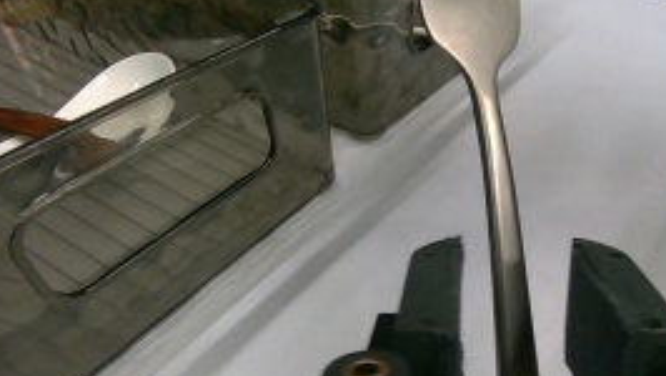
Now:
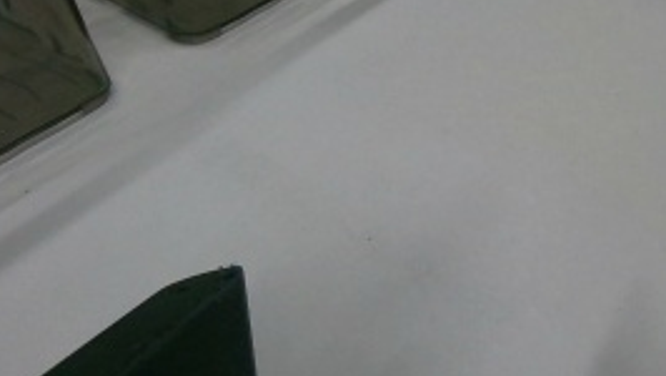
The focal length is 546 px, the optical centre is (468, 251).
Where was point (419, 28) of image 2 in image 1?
[304, 367]
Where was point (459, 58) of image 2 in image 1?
out of view
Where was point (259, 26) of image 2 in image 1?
out of view
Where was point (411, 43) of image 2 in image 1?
out of view
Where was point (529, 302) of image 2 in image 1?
out of view
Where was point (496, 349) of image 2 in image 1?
out of view
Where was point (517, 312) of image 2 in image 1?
out of view
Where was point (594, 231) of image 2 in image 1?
out of view
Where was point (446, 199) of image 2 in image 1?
out of view
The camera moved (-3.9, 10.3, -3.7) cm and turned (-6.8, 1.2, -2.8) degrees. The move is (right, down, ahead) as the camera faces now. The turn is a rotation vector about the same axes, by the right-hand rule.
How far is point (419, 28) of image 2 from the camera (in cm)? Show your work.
In image 1: (304, 367)
Lens distortion: small
With the camera's turn undone = (304, 367) rotated by (6.8, -1.2, 2.8) degrees = (291, 293)
Shift in y = 293 - 28 = 265 px
Pixels from centre = 293 - 251 = 42 px
Depth = (focal length * move down - pixels from centre * move ahead) / shift = (546 * 10.3 - 42 * (-3.7)) / 265 = (5623.8 - (-155.4)) / 265 = 5779.2 / 265 = 21.8 cm
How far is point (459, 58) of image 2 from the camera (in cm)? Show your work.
In image 1: out of view, so can't triangulate
Estimated depth ~ 20.9 cm
